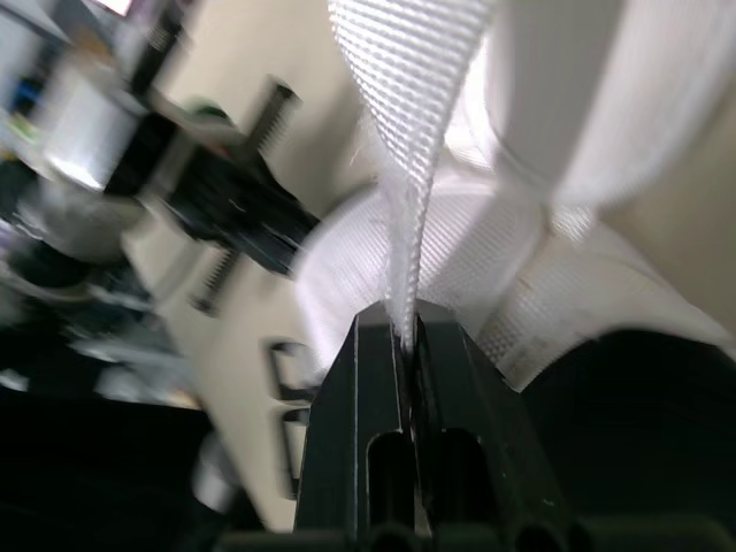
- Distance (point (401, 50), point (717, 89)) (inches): 4.1
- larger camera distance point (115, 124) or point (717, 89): point (115, 124)
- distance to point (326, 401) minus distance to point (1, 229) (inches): -8.4
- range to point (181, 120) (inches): 8.1
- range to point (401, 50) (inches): 2.7
